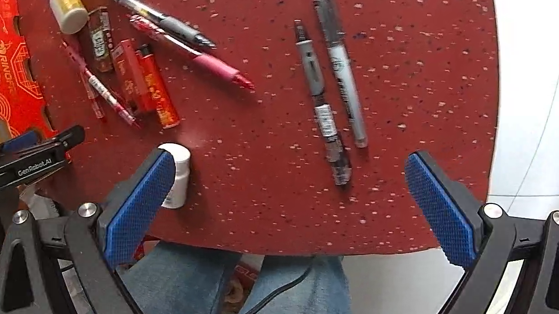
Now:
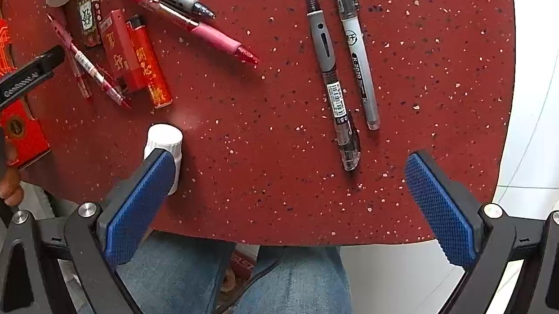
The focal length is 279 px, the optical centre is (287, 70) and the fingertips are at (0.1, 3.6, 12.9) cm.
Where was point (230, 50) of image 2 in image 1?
[229, 78]
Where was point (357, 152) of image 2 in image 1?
[348, 168]
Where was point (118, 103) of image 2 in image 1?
[130, 123]
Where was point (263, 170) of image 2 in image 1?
[263, 184]
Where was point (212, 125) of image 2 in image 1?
[215, 144]
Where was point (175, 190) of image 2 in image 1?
[183, 203]
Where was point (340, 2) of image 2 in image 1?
[325, 32]
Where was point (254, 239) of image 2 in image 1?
[256, 248]
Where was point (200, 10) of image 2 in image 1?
[201, 41]
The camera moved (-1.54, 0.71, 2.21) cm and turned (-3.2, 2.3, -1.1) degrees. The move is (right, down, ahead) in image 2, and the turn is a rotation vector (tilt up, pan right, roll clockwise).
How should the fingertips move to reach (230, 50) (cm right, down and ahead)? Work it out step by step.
In image 1: (229, 78)
Lens distortion: small
Corrected for the turn = (229, 78) rotated by (3.2, -2.3, 1.1) degrees = (217, 61)
Shift in x = 217 - 230 = -13 px
Pixels from centre = 217 - 287 = -70 px
Depth = (focal length * move right - pixels from centre * move ahead) / shift = (279 * (-1.54) - (-70) * 2.21) / (-13) = (-429.66 - (-154.7)) / (-13) = -274.96 / (-13) = 21.2 cm
Right of the camera = (x - centre x) * depth / focal length = (230 - 287) * 21.2 / 279 = -4.3 cm
Down from the camera = (y - centre y) * depth / focal length = (50 - 70) * 21.2 / 279 = -1.5 cm
Offset = (right, down, depth) - fingertips = (-4.3, -1.5, 21.2) - (0.1, 3.6, 12.9) = (-4.4, -5.1, 8.3) cm
Would closing now pinch that exact spot? no
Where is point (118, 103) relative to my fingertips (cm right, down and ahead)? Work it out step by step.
In image 1: (130, 123)
Lens distortion: too large to triangulate
Depth ≈ 24.5 cm
Right of the camera ≈ -17.1 cm
Down from the camera ≈ 3.3 cm
Offset = (right, down, depth) - fingertips = (-17.1, 3.3, 24.5) - (0.1, 3.6, 12.9) = (-17.2, -0.3, 11.6) cm
Would closing now pinch that exact spot? no
